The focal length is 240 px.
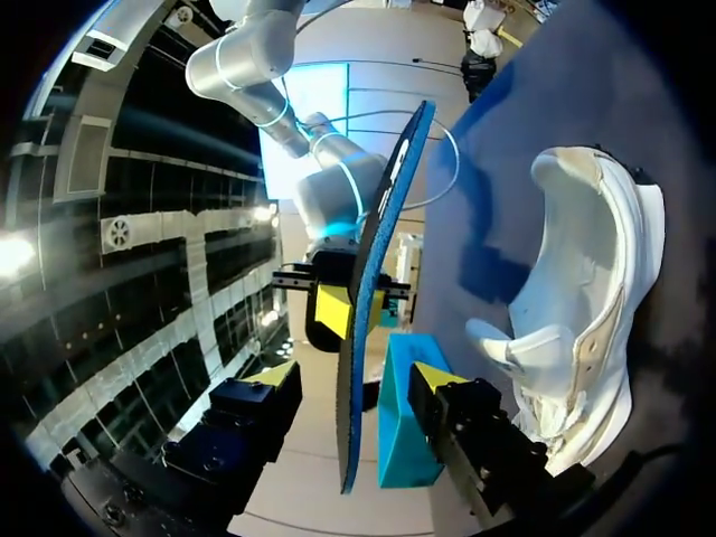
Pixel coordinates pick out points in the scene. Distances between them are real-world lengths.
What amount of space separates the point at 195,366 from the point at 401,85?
566.2 centimetres

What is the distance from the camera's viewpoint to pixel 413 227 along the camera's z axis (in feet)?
7.168

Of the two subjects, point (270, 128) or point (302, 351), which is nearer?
point (270, 128)

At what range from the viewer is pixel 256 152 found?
5.133m

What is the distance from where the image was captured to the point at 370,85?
168.1 cm

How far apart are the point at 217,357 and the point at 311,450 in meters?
3.997

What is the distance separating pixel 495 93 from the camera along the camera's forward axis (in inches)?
11.49

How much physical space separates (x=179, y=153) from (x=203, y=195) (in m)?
1.065

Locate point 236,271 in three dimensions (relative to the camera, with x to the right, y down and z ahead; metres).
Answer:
(-2.841, -0.067, 5.133)

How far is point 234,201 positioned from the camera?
4.763m

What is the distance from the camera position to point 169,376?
119.42 inches

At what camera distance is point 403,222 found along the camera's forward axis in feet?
7.125

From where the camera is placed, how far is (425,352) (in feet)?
1.956

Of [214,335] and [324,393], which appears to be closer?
[324,393]

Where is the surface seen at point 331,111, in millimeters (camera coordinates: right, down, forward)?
(-164, -1099, 1319)

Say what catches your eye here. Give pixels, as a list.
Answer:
- white shoe (589, 326)
- insole (374, 281)

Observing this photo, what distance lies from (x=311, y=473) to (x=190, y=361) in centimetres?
371.1

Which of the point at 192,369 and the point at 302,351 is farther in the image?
the point at 192,369
